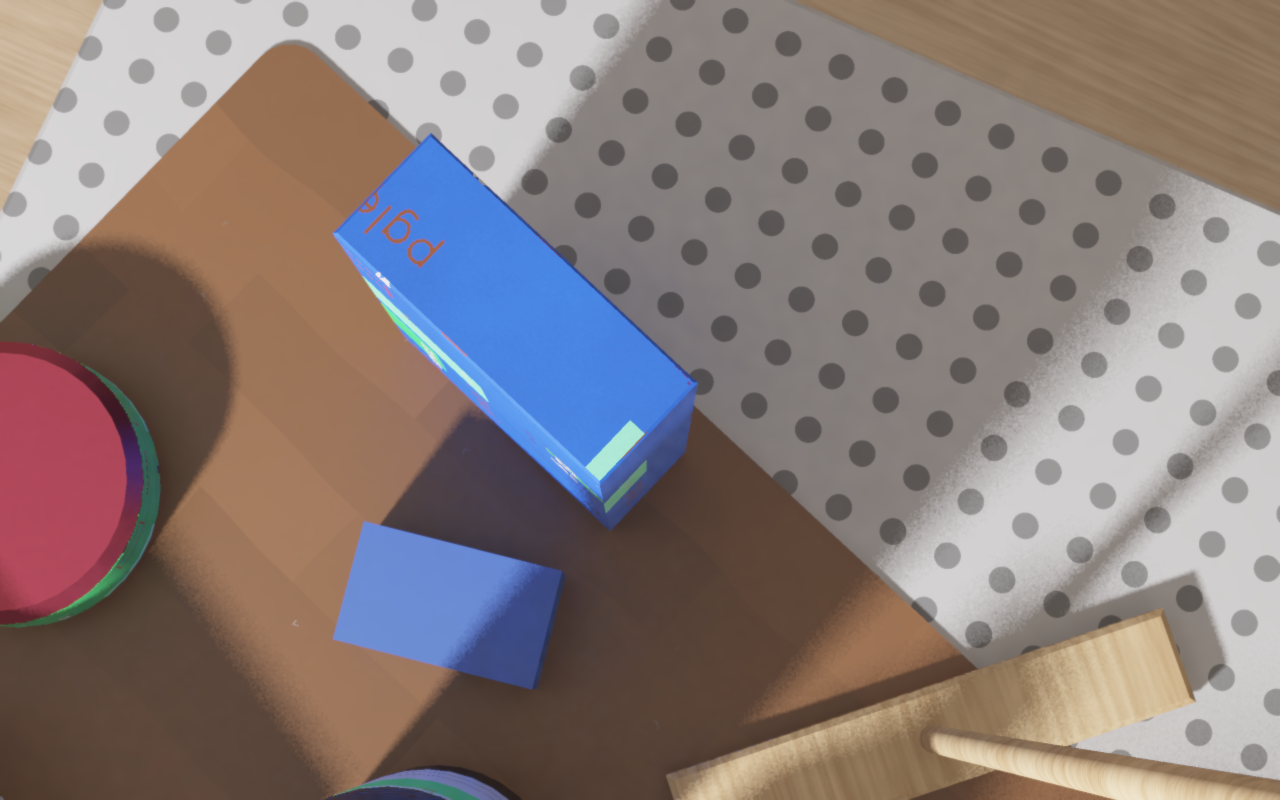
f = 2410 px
Quick one: the block at column 450, row 605 or the box at column 521, row 331, which is farther out from the camera?

The block.

distance camera the spot at column 1171, row 692
Measure in centimetres.

73.1 centimetres.

Looking at this photo, what's the depth of the spot at column 463, row 379? Measure in centimetres.

67.8 centimetres.

Estimate, in the real 3D scene, the distance from the spot at column 831, row 169 to the box at column 521, row 331. Measure in centimetres.

21.5 centimetres.

What is the distance between the camera and the spot at column 393, row 165? Measure in centimetres.

76.3 centimetres.

Find the depth of the spot at column 543, row 681. Measure in centimetres.

74.4 centimetres.

Estimate how far from the lens the spot at column 840, row 49 is. Measure in centimetres.

76.9 centimetres.

